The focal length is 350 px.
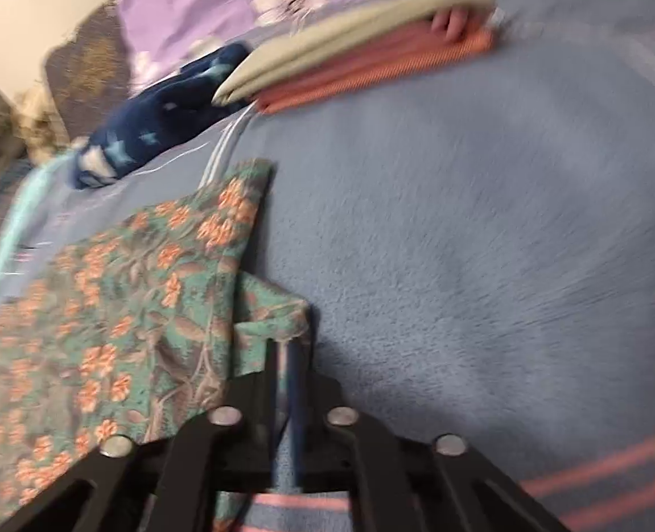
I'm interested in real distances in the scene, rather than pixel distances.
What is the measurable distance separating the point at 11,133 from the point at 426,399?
169.76 inches

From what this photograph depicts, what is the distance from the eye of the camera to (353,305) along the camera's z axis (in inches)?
5.01

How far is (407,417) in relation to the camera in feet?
0.317

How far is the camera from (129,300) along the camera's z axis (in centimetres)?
19.0

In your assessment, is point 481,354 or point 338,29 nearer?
point 481,354

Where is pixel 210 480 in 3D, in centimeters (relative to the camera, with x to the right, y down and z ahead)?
(-2.1, 4.2, 5.6)

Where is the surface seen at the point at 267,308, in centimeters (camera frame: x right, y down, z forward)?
(-2.4, 1.7, 14.1)

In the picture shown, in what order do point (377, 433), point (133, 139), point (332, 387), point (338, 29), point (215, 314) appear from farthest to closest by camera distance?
point (133, 139)
point (338, 29)
point (215, 314)
point (332, 387)
point (377, 433)

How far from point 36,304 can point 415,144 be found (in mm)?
377

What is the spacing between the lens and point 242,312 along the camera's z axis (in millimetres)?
145

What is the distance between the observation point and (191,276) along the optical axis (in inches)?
6.60

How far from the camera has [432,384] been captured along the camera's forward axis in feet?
0.321

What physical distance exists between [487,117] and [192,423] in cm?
16.6

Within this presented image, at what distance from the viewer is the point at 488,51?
0.177m

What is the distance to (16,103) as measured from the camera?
1.023m

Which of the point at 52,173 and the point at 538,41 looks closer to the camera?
the point at 538,41

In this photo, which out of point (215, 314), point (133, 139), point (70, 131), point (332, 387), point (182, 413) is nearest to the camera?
point (332, 387)

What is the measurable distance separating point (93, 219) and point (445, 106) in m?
0.373

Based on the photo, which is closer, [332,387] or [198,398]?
[332,387]

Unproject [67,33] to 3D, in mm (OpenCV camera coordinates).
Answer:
(-996, -937, 855)

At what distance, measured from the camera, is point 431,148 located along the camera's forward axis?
0.151 metres

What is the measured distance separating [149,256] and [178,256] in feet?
0.109

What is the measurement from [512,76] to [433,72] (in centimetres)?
5.8
